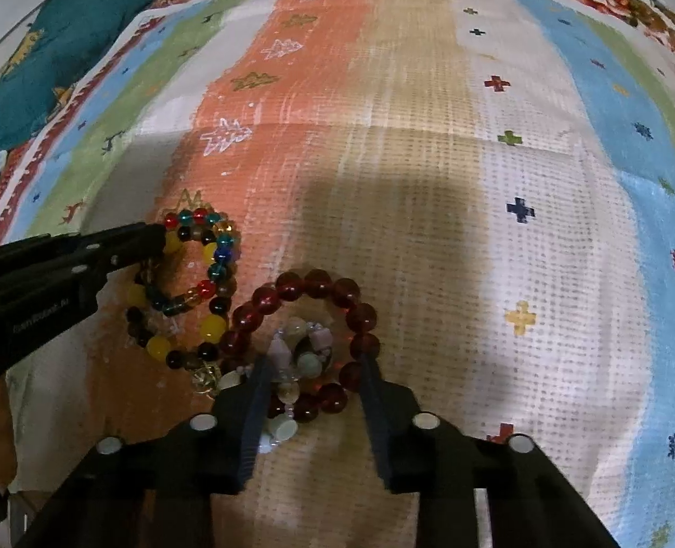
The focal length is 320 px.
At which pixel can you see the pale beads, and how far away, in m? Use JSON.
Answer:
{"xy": [305, 352], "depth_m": 0.130}

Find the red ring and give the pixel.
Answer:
[315,281]

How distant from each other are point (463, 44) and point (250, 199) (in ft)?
0.78

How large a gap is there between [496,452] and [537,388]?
0.224ft

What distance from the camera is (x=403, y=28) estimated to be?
9.43 inches

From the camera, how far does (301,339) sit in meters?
0.13

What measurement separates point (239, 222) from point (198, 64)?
23.8 centimetres

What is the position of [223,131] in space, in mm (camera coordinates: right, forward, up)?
(-82, 207, 105)

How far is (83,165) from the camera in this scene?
0.24m

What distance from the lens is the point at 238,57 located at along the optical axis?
0.26 meters

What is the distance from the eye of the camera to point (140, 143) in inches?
8.82

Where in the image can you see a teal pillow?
(60, 40)

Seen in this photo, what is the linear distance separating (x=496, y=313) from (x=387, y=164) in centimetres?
10.0

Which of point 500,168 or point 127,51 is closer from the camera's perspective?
point 500,168

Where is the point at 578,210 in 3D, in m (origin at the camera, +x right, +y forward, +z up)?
(0.138, 0.142, 0.038)

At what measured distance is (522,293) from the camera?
0.439 ft

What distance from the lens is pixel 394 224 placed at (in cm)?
15.8

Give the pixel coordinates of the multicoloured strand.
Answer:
(212, 257)

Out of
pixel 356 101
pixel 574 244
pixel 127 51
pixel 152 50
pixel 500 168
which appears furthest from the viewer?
pixel 127 51

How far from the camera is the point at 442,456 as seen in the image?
63mm

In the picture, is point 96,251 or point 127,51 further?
point 127,51
